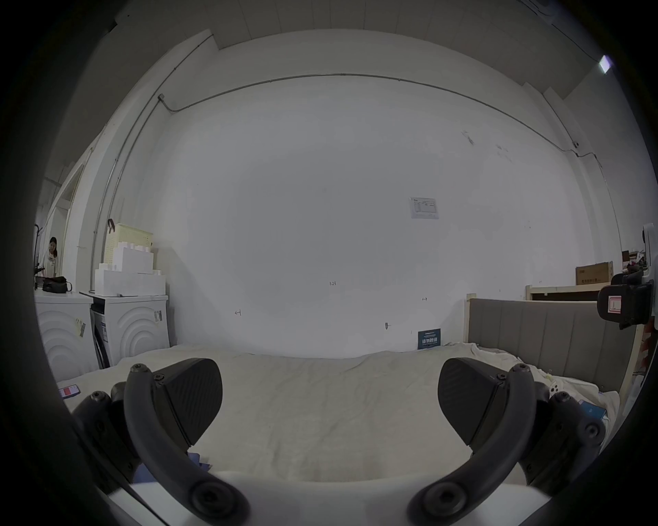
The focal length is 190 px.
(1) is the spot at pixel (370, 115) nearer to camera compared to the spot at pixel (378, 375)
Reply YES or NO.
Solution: NO
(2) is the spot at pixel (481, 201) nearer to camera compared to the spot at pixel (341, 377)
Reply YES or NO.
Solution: NO
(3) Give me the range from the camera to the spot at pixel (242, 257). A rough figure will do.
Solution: ~1.2m
